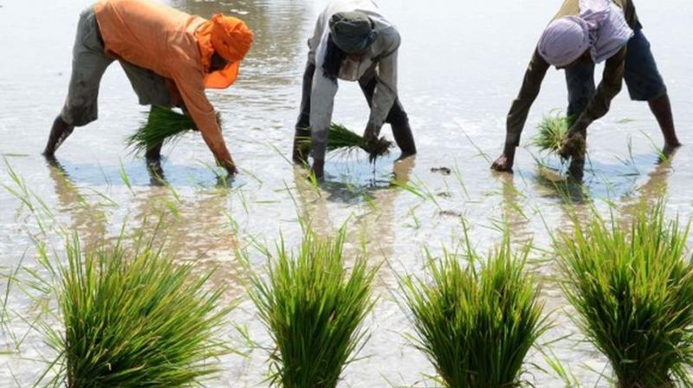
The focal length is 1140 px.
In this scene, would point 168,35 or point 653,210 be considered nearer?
point 653,210

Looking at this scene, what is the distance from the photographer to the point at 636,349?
3.37 m

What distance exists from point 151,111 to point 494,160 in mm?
2010

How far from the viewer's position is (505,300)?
329 cm

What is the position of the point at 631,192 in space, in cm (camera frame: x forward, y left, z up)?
(600, -151, 1)

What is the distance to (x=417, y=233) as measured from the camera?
17.1 ft

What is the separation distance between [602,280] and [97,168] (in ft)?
12.3

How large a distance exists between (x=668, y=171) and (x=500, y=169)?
0.97 metres

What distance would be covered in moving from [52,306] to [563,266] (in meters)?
1.84

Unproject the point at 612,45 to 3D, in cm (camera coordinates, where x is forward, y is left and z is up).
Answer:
(569, -133, 74)

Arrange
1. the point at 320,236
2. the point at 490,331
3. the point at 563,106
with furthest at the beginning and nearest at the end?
the point at 563,106 → the point at 320,236 → the point at 490,331

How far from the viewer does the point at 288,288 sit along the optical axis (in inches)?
131

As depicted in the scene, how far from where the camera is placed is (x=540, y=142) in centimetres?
659

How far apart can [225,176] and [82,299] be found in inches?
118

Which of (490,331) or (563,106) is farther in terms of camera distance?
(563,106)

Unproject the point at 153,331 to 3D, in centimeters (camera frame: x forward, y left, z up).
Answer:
(315, 53, -38)

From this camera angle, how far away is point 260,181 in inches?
240

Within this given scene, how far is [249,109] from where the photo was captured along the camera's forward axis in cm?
793

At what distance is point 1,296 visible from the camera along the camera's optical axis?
167 inches

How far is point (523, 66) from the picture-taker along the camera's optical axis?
9922 mm

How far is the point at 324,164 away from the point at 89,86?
4.50 ft

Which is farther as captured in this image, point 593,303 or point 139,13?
point 139,13

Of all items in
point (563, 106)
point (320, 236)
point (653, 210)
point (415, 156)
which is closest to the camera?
point (653, 210)
